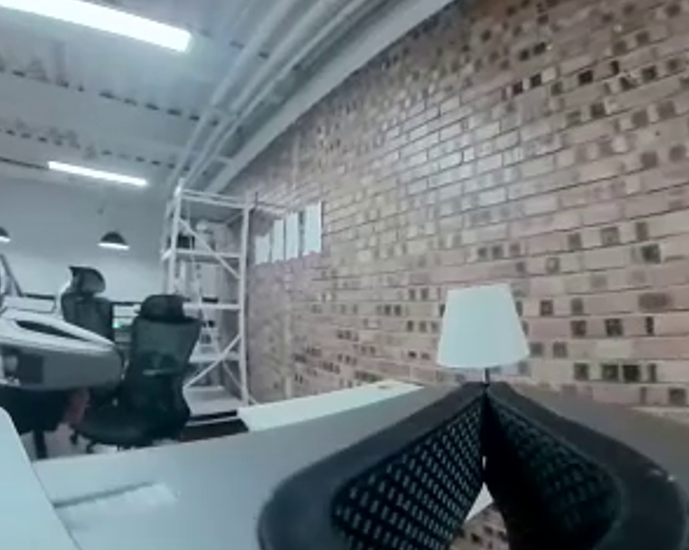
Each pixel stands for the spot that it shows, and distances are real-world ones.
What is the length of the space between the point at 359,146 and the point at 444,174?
65.9 centimetres

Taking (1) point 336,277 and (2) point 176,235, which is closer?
(1) point 336,277

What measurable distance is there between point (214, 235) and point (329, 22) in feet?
7.666

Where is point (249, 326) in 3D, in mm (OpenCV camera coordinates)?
(-778, 422, 3091)

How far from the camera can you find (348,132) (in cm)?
186.7

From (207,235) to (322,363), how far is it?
6.472 feet

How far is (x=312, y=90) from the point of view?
2.326m

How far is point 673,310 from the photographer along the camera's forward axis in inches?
22.73

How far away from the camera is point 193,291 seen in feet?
10.581

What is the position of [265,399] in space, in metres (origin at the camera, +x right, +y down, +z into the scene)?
(-0.603, 0.913, 2.769)

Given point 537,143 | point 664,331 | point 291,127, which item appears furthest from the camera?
point 291,127

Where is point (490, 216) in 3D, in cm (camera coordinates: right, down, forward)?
(45.4, -18.1, 104.4)

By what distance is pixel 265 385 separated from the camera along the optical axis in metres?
2.759

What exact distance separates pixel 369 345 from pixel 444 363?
861 millimetres

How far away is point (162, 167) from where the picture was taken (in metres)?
5.308

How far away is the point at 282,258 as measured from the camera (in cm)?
249.9

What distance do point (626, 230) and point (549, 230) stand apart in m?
0.226

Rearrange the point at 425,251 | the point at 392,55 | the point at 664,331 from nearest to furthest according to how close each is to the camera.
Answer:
the point at 664,331 → the point at 425,251 → the point at 392,55

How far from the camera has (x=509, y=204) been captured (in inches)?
38.64

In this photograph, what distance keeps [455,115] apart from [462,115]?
3.8cm

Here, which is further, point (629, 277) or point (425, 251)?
point (425, 251)

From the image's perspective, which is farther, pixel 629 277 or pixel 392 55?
pixel 392 55

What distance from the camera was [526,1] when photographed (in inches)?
35.40
